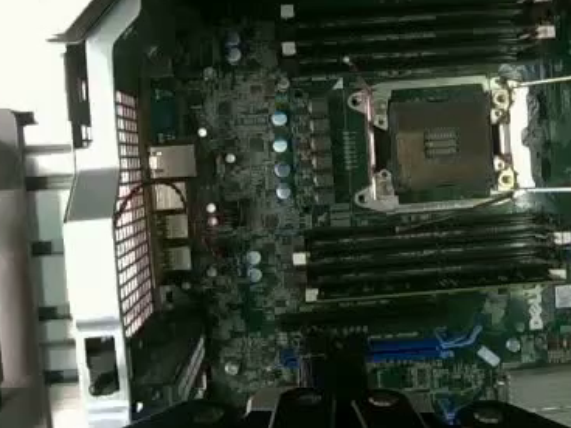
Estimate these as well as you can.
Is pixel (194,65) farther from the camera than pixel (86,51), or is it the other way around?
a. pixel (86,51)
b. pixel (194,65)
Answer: b
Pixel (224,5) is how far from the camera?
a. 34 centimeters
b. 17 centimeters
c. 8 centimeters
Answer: a
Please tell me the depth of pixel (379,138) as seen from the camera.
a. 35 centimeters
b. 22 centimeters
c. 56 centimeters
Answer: a
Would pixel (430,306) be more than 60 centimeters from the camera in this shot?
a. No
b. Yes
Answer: a
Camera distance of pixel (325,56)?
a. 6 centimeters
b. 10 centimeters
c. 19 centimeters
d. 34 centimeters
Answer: d
